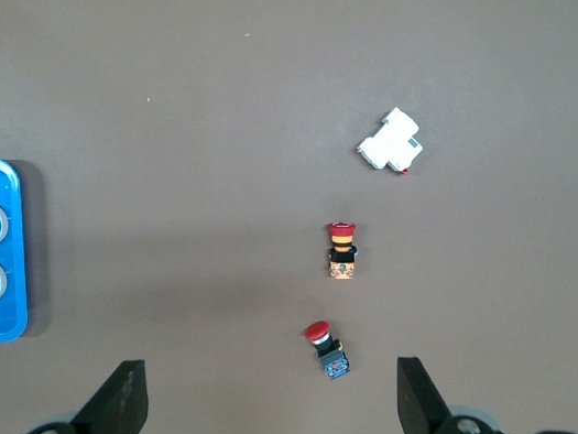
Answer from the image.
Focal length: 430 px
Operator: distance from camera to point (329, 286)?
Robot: About 63.1 centimetres.
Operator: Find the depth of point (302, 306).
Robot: About 63.5 centimetres.
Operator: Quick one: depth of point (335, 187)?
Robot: About 61.5 centimetres.
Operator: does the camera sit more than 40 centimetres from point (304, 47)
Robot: Yes.
